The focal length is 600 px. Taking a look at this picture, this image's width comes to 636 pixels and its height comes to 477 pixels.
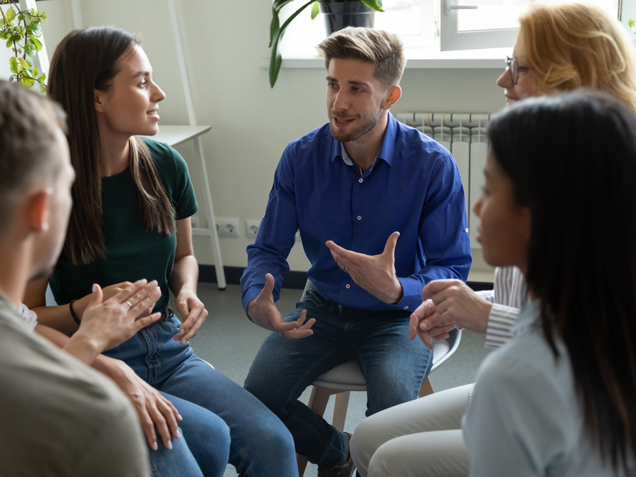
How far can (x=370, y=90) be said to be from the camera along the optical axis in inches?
68.4

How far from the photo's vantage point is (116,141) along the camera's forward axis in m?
1.52

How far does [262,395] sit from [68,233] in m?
0.63

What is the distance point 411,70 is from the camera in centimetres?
274

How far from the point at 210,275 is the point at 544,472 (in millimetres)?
2781

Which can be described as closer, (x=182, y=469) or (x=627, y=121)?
(x=627, y=121)

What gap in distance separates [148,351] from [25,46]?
40.2 inches

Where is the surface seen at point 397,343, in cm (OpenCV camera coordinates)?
(21, 27, 156)

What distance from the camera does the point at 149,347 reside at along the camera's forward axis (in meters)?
1.43

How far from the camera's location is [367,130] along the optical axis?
173 centimetres

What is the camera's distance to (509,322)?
1197 millimetres

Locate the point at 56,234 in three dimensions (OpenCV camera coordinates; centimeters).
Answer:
(-32, -1, 74)

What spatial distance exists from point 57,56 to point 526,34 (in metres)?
1.09

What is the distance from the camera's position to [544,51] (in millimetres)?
1331

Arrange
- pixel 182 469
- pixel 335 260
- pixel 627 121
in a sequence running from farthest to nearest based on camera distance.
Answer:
pixel 335 260
pixel 182 469
pixel 627 121

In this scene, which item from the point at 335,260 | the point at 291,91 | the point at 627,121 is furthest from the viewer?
the point at 291,91

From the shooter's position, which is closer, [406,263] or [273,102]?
[406,263]

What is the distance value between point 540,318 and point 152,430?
0.82 meters

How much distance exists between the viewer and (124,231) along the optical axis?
1492 mm

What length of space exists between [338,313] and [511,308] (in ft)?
1.92

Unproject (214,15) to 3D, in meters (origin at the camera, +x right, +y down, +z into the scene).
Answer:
(-0.50, -1.08, 2.91)

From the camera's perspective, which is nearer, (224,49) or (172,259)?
(172,259)

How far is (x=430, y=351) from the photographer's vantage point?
61.7 inches
